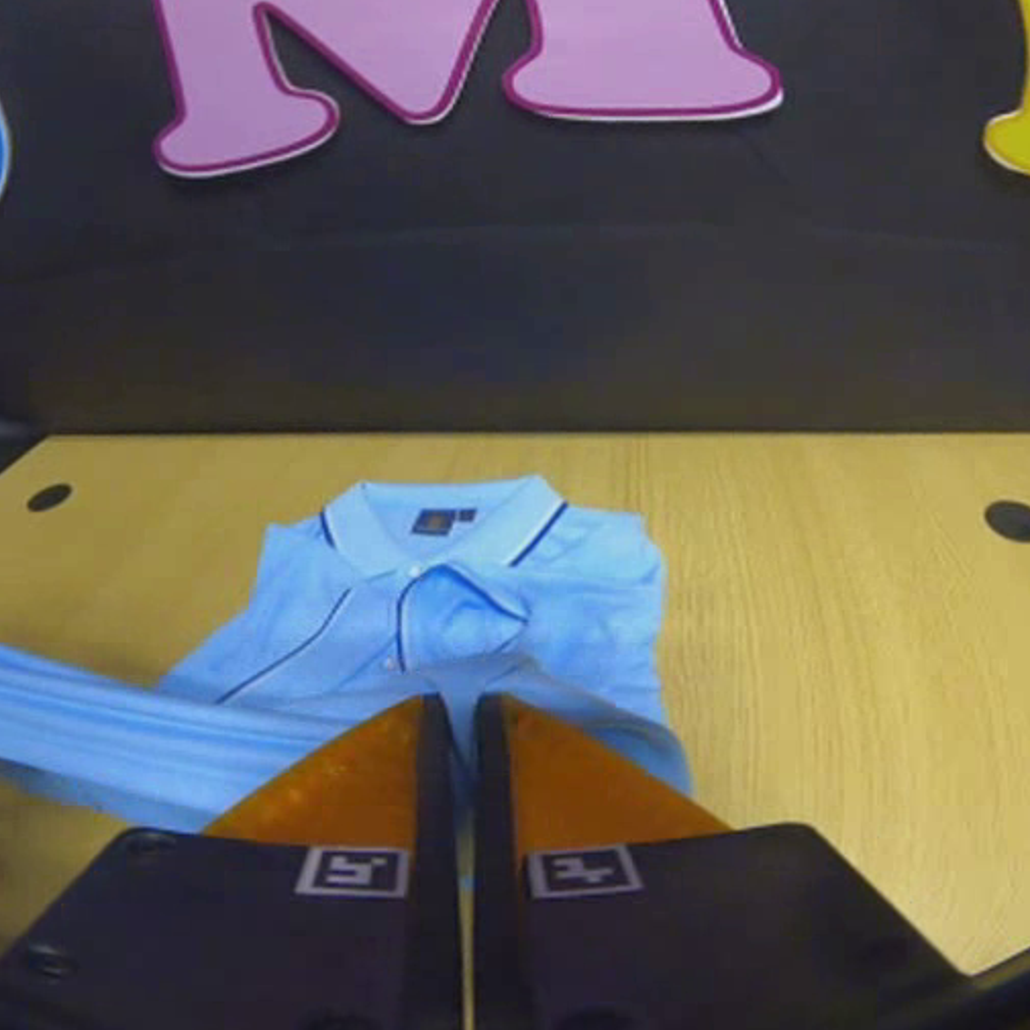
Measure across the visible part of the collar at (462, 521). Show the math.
Real size ≈ 17.7 cm
Edge pixels: (326, 532), (558, 514)
Apparent size = √((558 − 326)² + (532 − 514)²) = 233 px
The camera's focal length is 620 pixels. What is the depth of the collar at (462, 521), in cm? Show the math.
Distance from the camera = focal length × real size / apparent size = 620 × 17.7 / 233 = 47.1 cm
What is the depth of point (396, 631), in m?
0.378
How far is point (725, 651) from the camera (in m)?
0.335
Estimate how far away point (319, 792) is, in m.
0.096
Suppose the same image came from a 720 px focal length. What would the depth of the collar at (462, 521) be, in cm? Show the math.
Distance from the camera = focal length × real size / apparent size = 720 × 17.7 / 233 = 54.7 cm
